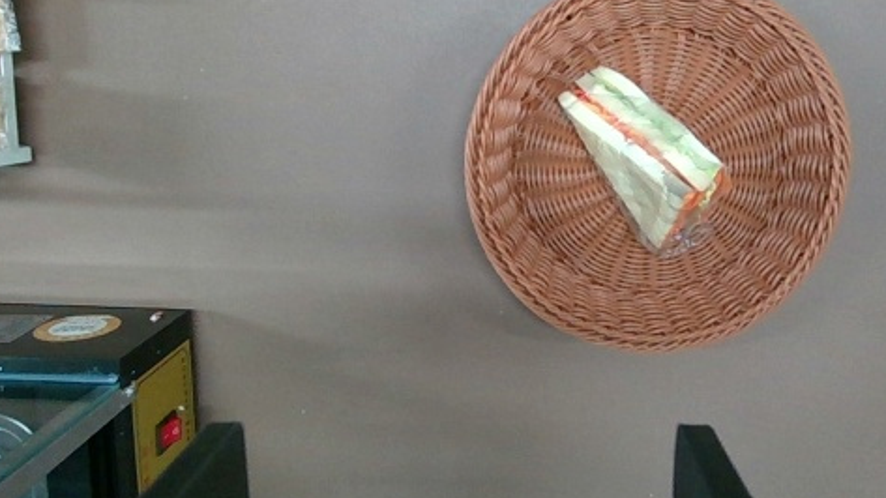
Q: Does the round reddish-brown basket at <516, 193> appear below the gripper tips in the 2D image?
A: No.
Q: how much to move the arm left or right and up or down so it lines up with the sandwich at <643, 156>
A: I'd say 3.9 in right and 1.1 in up.
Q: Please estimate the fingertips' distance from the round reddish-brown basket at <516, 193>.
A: Approximately 17.0 in.
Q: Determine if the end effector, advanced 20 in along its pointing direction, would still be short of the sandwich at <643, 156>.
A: No
